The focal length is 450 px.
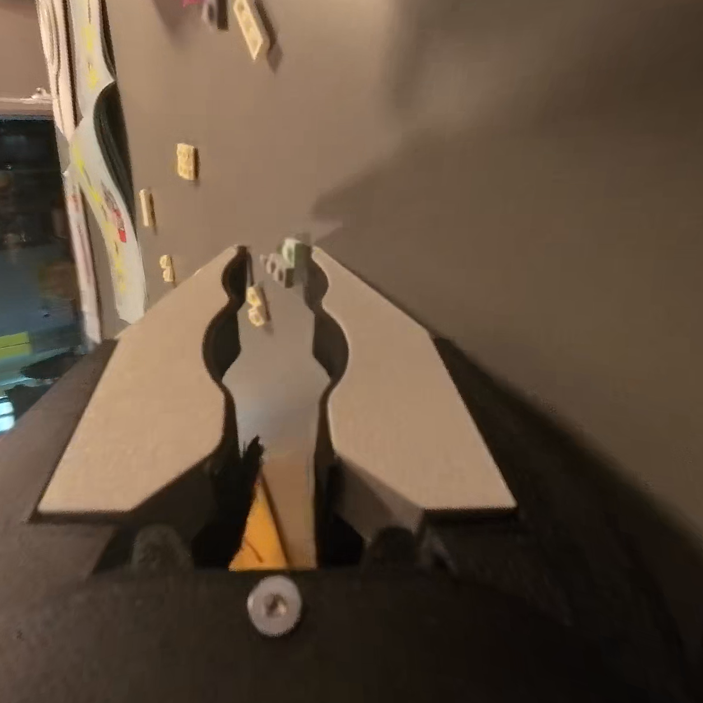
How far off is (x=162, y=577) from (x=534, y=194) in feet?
0.293

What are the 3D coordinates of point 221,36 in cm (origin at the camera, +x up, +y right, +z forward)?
(12.9, -5.3, 16.3)

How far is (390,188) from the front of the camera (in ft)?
0.386

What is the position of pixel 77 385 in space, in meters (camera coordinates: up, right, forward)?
(-0.006, -0.051, 0.078)

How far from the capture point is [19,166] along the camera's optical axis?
11.226ft

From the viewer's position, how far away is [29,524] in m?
0.059

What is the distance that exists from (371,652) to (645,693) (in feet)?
0.096

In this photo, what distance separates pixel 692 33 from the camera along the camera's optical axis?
0.068m

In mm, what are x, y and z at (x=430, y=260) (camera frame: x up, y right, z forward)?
(24, 18, 114)

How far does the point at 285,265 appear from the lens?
159mm

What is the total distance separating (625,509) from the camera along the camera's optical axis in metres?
0.096

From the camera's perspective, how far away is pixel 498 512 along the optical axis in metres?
0.071

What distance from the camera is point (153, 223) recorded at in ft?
0.920

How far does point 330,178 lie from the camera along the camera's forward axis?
0.441ft
